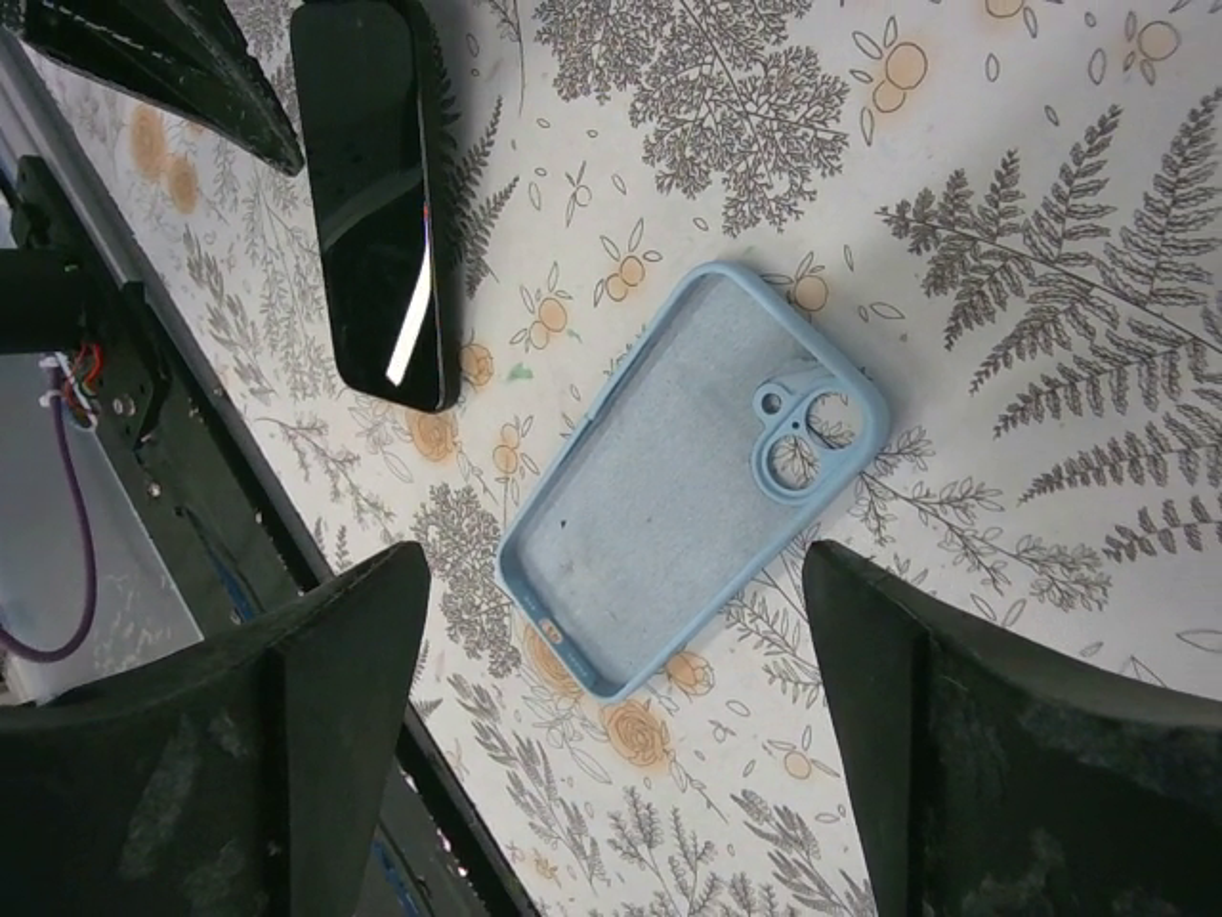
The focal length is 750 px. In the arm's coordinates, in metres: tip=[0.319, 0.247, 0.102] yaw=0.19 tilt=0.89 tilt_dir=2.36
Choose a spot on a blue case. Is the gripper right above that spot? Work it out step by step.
Blue case: at (736, 421)
Spot straight below the gripper: (788, 487)
Error right in the picture ~ -0.017 m
Error up in the picture ~ 0.019 m
Picture right, in the arm's axes = (cos(yaw), sin(yaw)) = (cos(0.19), sin(0.19)) = (0.982, 0.189)
Picture up, in the arm's axes = (-sin(yaw), cos(yaw)) = (-0.189, 0.982)
Move = error right * picture right + error up * picture up = -0.017 * (0.982, 0.189) + 0.019 * (-0.189, 0.982) = (-0.020, 0.015) m
New position = tip + move = (0.319, 0.247) + (-0.020, 0.015) = (0.299, 0.262) m
Distance to move = sqrt((-0.020)**2 + 0.015**2) = 0.025 m
Lined up (within 0.02 m)? 0.025 >= 0.02, so no
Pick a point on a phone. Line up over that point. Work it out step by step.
Phone: at (367, 75)
Spot straight below the gripper: (788, 487)
Error right in the picture ~ -0.159 m
Error up in the picture ~ 0.141 m
Picture right, in the arm's axes = (cos(yaw), sin(yaw)) = (cos(0.19), sin(0.19)) = (0.982, 0.189)
Picture up, in the arm's axes = (-sin(yaw), cos(yaw)) = (-0.189, 0.982)
Move = error right * picture right + error up * picture up = -0.159 * (0.982, 0.189) + 0.141 * (-0.189, 0.982) = (-0.183, 0.108) m
New position = tip + move = (0.319, 0.247) + (-0.183, 0.108) = (0.136, 0.355) m
Distance to move = sqrt((-0.183)**2 + 0.108**2) = 0.212 m
Lined up to begin with (within 0.02 m)? 0.212 >= 0.02, so no
